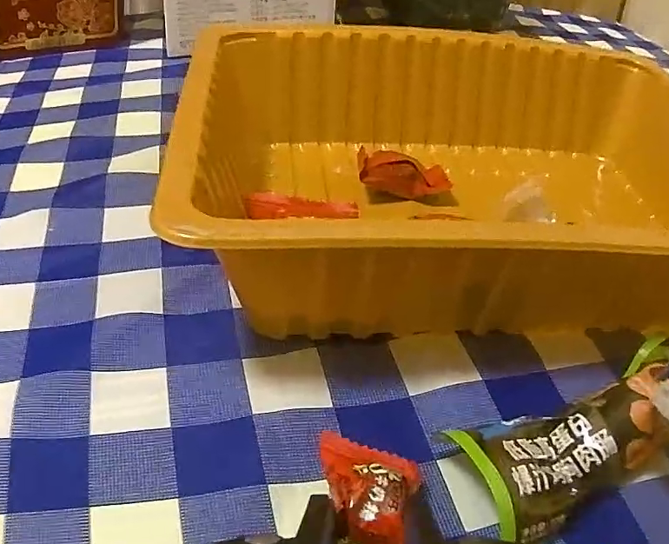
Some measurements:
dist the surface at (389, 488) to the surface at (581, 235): 3.9 inches
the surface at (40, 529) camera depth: 6.6 inches
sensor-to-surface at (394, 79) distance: 13.9 inches
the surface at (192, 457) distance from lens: 7.7 inches
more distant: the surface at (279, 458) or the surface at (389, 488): the surface at (279, 458)
